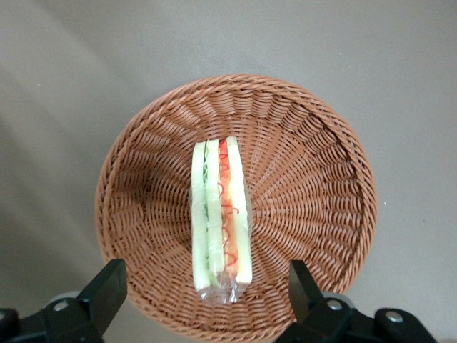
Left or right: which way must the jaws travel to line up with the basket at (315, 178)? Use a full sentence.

In this image, the basket at (315, 178) sits on the gripper's right.

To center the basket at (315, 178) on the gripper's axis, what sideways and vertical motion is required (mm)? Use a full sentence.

To center the basket at (315, 178) on the tool axis, the gripper moves 114mm right and 21mm up.

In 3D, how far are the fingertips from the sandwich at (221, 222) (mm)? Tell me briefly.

Straight-line range from the fingertips to the sandwich at (221, 222): 77mm.

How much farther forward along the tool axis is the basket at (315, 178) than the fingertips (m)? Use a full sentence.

To be level with the basket at (315, 178), the gripper must still advance 0.170m.

